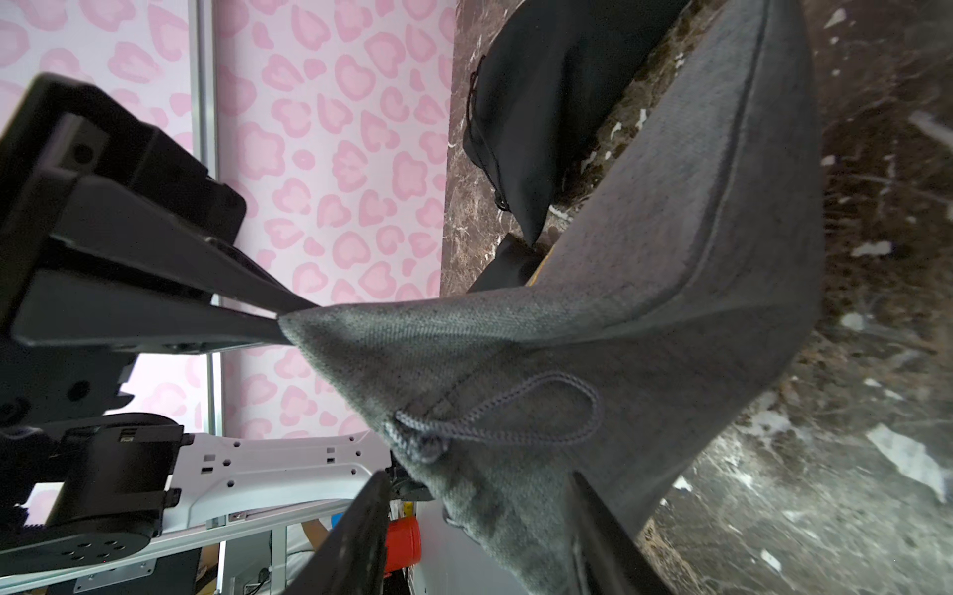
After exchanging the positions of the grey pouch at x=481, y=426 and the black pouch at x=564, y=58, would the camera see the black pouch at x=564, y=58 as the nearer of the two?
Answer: Yes.
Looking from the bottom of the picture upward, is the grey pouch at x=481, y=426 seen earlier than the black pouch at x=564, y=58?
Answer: Yes.
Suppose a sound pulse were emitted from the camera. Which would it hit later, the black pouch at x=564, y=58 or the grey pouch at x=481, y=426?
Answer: The black pouch.
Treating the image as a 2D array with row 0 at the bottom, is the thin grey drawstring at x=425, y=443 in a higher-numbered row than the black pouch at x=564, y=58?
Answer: No.
